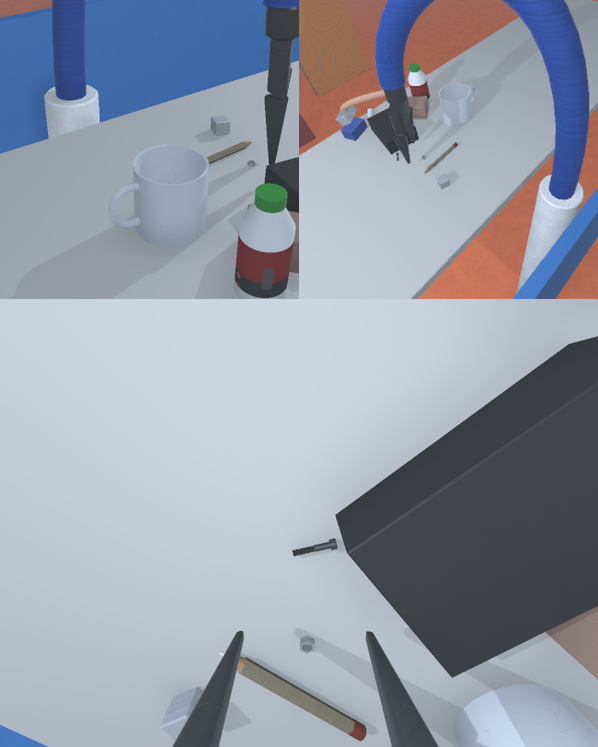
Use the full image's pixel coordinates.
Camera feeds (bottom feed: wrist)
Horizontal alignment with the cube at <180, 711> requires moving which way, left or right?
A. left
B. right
A
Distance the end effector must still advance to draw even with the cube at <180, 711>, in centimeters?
0.5 cm
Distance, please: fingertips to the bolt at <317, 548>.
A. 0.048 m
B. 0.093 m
A
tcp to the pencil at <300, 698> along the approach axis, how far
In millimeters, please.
13 mm
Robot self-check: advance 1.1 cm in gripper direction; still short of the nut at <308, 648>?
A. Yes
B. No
A
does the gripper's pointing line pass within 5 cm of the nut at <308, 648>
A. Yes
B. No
A
